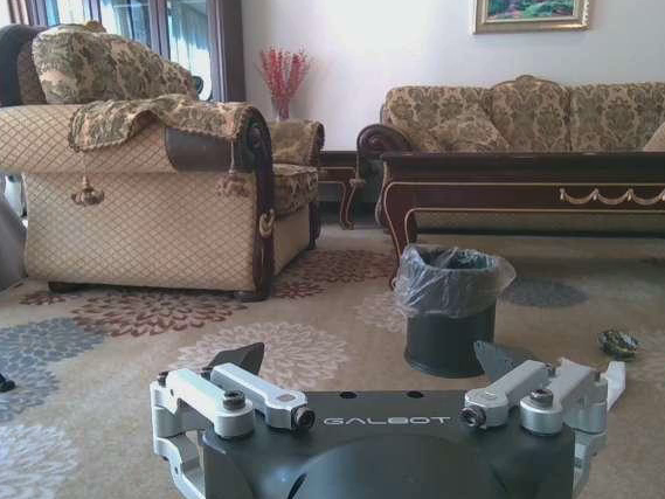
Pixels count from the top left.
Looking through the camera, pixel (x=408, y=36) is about 11.3 ft away.
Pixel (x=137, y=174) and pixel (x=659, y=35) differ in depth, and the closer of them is pixel (x=137, y=174).
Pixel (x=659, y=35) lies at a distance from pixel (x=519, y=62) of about 3.2 ft.
